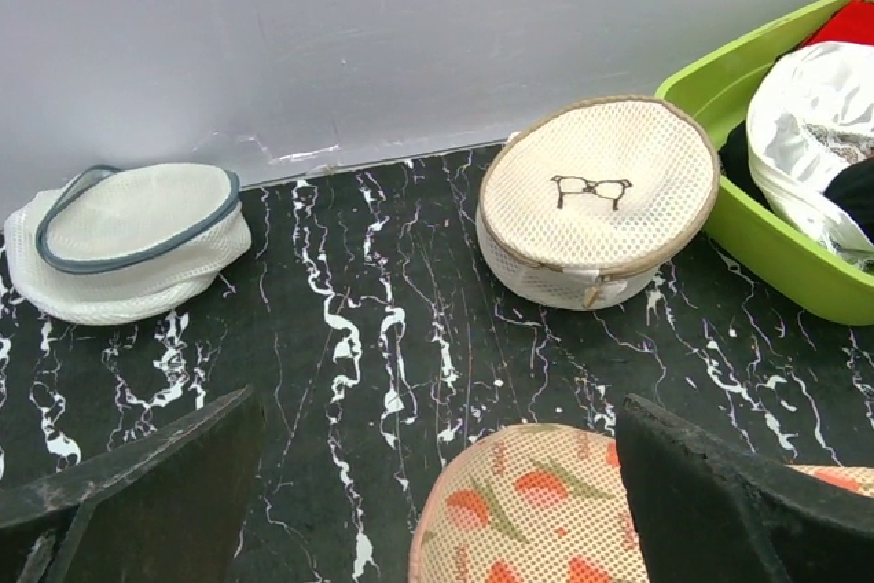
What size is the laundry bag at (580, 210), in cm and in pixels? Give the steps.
Actual size ≈ 17.3 cm
Edges: (508, 286), (677, 110)
Size in pixels = √((677 - 508)² + (286 - 110)²) = 244 px
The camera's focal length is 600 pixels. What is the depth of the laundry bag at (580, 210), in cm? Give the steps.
Distance = focal length × actual size / size in pixels = 600 × 17.3 / 244 = 42.5 cm
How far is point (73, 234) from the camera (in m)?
0.479
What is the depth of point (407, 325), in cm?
47.6
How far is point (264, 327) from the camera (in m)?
0.480
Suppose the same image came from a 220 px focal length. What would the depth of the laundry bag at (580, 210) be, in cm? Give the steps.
Distance = focal length × actual size / size in pixels = 220 × 17.3 / 244 = 15.6 cm
